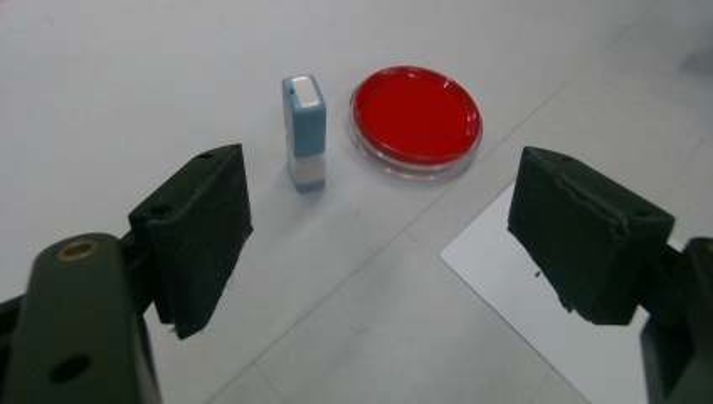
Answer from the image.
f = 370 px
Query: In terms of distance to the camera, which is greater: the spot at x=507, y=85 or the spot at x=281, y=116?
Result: The spot at x=507, y=85
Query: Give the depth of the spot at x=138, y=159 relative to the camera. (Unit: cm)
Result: Approximately 19.0 centimetres
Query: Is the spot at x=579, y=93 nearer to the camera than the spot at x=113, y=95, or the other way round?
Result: The spot at x=113, y=95
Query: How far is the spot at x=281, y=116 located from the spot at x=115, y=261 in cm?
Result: Approximately 16.4 centimetres
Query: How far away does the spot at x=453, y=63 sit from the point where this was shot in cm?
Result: Approximately 26.3 centimetres
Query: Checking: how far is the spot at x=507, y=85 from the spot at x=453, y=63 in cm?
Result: Approximately 4.1 centimetres
